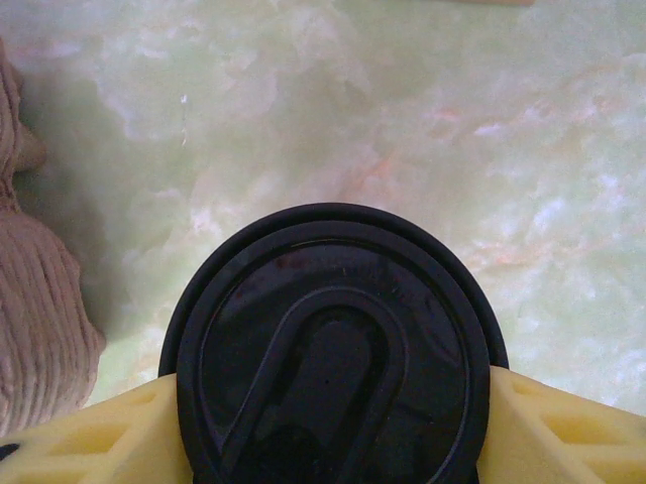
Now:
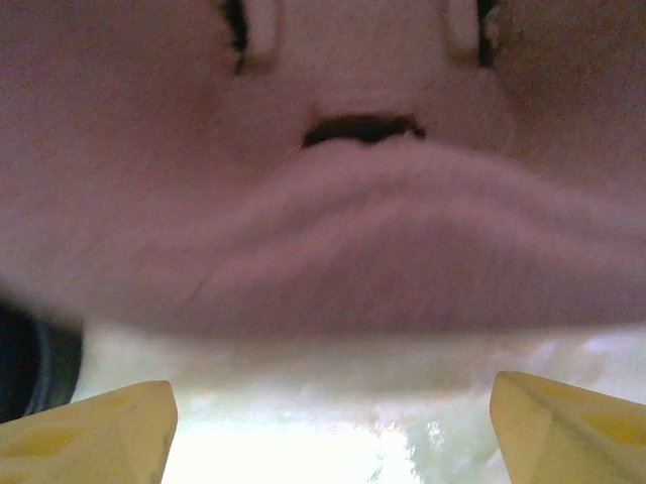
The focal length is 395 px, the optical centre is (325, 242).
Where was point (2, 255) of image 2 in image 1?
out of view
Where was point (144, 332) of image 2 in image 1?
out of view
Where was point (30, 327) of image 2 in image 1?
out of view
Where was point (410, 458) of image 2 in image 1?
out of view
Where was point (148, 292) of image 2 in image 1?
out of view
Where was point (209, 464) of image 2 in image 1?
out of view
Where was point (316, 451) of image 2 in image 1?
out of view
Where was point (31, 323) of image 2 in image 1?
out of view
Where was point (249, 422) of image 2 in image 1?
out of view
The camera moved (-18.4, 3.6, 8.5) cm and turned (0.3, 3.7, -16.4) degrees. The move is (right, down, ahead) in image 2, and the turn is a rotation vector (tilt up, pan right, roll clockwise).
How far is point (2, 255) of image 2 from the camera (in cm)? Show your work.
Same point in image 1: out of view, so can't triangulate
Depth ~ 12.0 cm
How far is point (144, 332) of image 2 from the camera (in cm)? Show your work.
Same point in image 1: out of view, so can't triangulate
Depth ~ 12.4 cm
